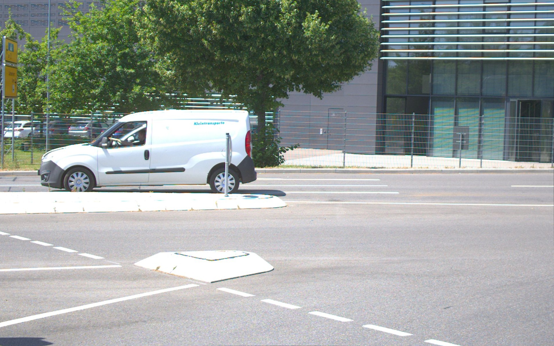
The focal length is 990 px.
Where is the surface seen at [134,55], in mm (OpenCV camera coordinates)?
(-5710, -4696, 39774)

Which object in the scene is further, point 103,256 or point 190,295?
point 103,256

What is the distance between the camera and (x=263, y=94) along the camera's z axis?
30941 mm

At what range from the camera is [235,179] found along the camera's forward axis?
21326 millimetres

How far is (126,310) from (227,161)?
1238 centimetres

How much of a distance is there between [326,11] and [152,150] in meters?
11.0

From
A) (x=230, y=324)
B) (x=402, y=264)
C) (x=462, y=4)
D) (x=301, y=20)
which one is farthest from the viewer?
(x=462, y=4)

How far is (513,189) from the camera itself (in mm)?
23631

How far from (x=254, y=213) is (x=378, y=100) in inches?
1490

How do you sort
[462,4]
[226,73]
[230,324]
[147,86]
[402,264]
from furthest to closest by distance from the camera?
[462,4] → [147,86] → [226,73] → [402,264] → [230,324]

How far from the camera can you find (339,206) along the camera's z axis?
1969 centimetres

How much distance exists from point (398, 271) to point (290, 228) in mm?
4342

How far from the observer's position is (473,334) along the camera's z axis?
825 cm

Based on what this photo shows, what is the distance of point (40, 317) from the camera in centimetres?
858

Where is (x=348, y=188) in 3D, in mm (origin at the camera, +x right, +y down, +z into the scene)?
(1728, 362, 23754)

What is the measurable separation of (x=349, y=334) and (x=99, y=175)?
1366cm

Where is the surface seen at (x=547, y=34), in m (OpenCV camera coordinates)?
(13.94, -7.08, 51.03)

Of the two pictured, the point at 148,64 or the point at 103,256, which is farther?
the point at 148,64

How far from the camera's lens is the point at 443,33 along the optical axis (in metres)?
54.0

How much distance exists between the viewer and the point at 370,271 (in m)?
11.7

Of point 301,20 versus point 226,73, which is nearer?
point 301,20

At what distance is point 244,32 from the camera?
95.5 feet

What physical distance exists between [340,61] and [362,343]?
22.0 metres
